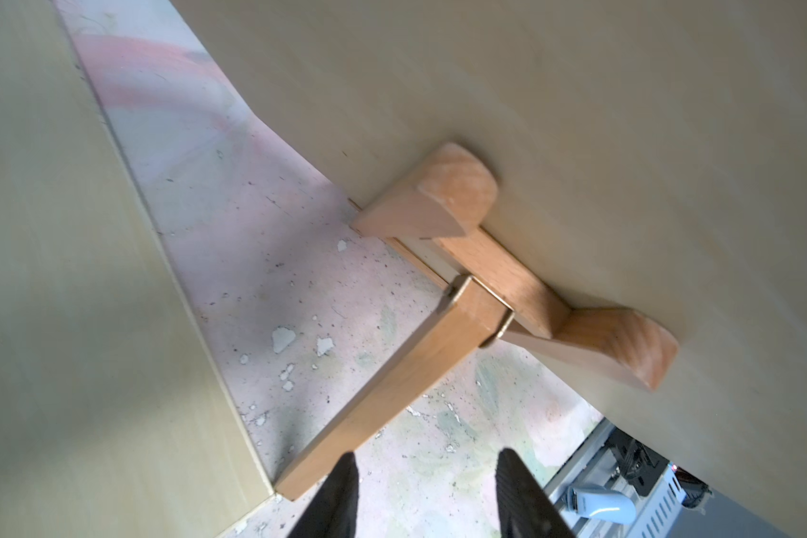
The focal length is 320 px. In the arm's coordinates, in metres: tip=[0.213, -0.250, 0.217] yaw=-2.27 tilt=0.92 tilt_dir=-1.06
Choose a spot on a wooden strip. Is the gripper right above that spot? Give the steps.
Wooden strip: at (459, 326)
Going straight down, the gripper lands at: (360, 433)
Gap right in the image: about 0.013 m
Gap up in the image: about 0.037 m
Image right, in the arm's axes = (cos(yaw), sin(yaw)) = (cos(-2.27), sin(-2.27)) = (-0.644, -0.765)
Image up, in the arm's axes = (-sin(yaw), cos(yaw)) = (0.765, -0.644)
Move = gap right * image right + gap up * image up = 0.013 * (-0.644, -0.765) + 0.037 * (0.765, -0.644) = (0.020, -0.034) m
Target = tip + move = (0.213, -0.250) + (0.020, -0.034) = (0.233, -0.284) m
Distance to move = sqrt(0.020^2 + (-0.034)^2) = 0.039 m
Lined up (within 0.02 m)? 0.039 >= 0.02, so no
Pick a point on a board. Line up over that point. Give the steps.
Board: at (672, 107)
Going straight down, the gripper lands at: (360, 433)
Gap right in the image: about -0.002 m
Gap up in the image: about 0.046 m
Image right, in the arm's axes = (cos(yaw), sin(yaw)) = (cos(-2.27), sin(-2.27)) = (-0.644, -0.765)
Image up, in the arm's axes = (-sin(yaw), cos(yaw)) = (0.765, -0.644)
Move = gap right * image right + gap up * image up = -0.002 * (-0.644, -0.765) + 0.046 * (0.765, -0.644) = (0.036, -0.028) m
Target = tip + move = (0.213, -0.250) + (0.036, -0.028) = (0.249, -0.278) m
Distance to move = sqrt(0.036^2 + (-0.028)^2) = 0.046 m
Lined up before moving (within 0.02 m)? 0.046 >= 0.02, so no
